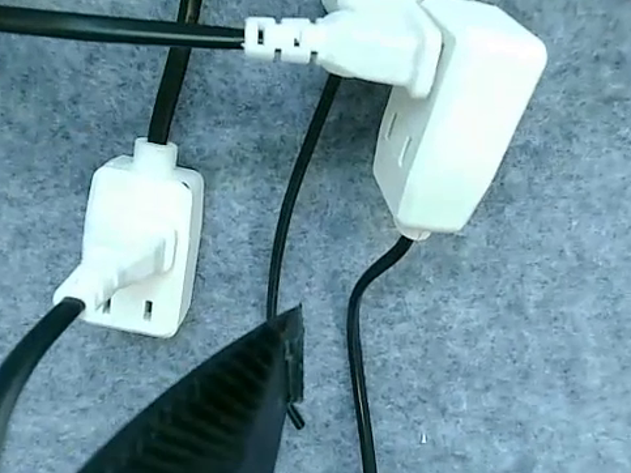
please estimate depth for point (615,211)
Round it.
17 centimeters.
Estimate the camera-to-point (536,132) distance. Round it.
16 centimeters.
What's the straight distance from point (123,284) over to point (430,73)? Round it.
9 centimeters.
